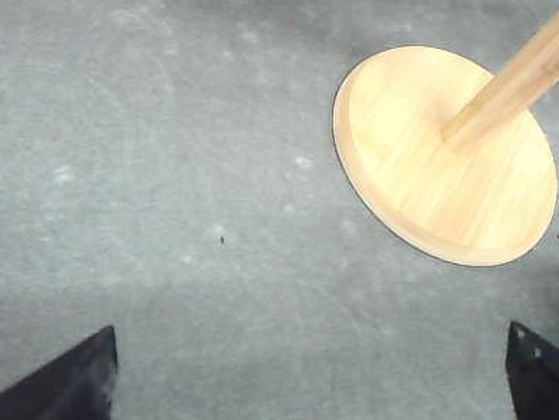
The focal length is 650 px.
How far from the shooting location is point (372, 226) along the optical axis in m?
0.362

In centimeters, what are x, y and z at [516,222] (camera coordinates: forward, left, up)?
(38.2, -14.1, -0.7)

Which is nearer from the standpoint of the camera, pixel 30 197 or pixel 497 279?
pixel 30 197

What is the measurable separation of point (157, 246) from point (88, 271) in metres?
0.033

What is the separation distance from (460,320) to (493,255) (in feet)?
0.144

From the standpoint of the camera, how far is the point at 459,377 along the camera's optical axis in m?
0.334

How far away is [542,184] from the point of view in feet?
1.317

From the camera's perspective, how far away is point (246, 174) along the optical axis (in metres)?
0.350

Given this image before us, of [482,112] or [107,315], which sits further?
[482,112]

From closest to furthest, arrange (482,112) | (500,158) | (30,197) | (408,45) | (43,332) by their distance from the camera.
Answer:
(43,332), (30,197), (482,112), (500,158), (408,45)

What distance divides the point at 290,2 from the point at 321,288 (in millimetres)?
199

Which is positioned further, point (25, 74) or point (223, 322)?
point (25, 74)

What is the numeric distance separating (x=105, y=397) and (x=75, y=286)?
182mm

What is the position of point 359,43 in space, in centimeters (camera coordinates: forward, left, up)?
(42.9, -5.4, 11.1)

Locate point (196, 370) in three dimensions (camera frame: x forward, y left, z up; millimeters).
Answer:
(293, 36, -70)

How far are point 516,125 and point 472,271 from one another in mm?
109

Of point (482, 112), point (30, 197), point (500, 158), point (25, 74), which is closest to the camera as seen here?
point (30, 197)

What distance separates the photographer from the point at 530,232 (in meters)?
0.383

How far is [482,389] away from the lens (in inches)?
13.20

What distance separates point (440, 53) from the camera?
0.432 metres

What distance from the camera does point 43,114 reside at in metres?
0.327

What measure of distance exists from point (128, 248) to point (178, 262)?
0.079 feet

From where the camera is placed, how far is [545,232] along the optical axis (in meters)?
0.403
